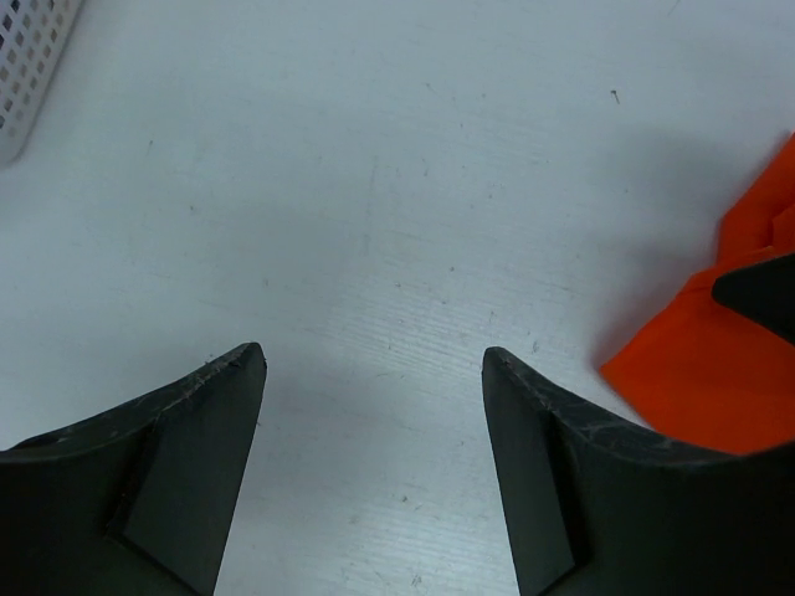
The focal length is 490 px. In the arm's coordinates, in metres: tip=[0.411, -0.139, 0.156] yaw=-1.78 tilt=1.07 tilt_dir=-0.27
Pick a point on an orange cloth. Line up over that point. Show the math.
Orange cloth: at (704, 373)
Where the gripper would land: (354, 374)
Error right in the picture ~ 0.200 m
Error up in the picture ~ 0.002 m
Picture right, in the arm's axes = (cos(yaw), sin(yaw)) = (cos(-1.78), sin(-1.78)) = (-0.208, -0.978)
Picture up, in the arm's axes = (-sin(yaw), cos(yaw)) = (0.978, -0.208)
Move = error right * picture right + error up * picture up = 0.200 * (-0.208, -0.978) + 0.002 * (0.978, -0.208) = (-0.040, -0.196) m
New position = tip + move = (0.411, -0.139) + (-0.040, -0.196) = (0.371, -0.335) m
Length of the move = sqrt((-0.040)**2 + (-0.196)**2) = 0.200 m
Lined up before the move (within 0.02 m)? 0.200 >= 0.02, so no
